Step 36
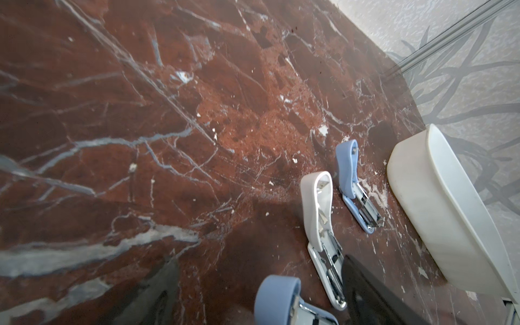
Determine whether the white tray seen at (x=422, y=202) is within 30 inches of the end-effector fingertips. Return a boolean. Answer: True
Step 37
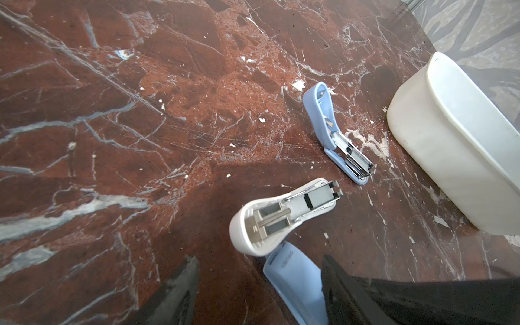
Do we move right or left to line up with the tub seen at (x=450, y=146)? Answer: right
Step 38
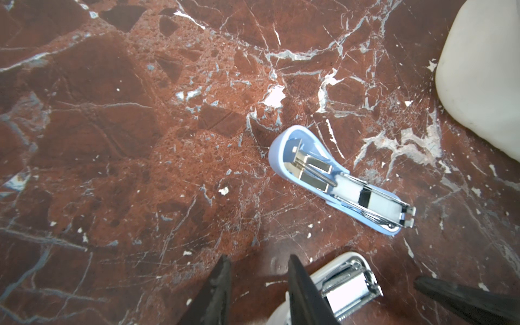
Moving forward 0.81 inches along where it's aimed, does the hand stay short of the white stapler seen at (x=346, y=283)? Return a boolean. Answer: False
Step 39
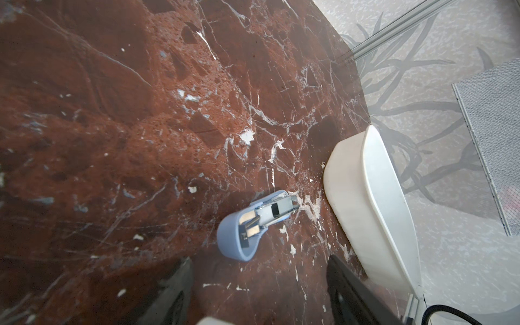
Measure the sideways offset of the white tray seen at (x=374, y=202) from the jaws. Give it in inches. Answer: right by 5.5
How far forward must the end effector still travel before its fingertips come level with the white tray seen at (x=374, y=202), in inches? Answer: 4.3
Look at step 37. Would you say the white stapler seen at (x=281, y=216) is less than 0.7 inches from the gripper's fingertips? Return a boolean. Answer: False
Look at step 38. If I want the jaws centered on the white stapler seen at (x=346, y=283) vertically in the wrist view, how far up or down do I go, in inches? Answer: down by 1.2
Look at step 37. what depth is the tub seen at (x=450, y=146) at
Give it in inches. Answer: 8.4
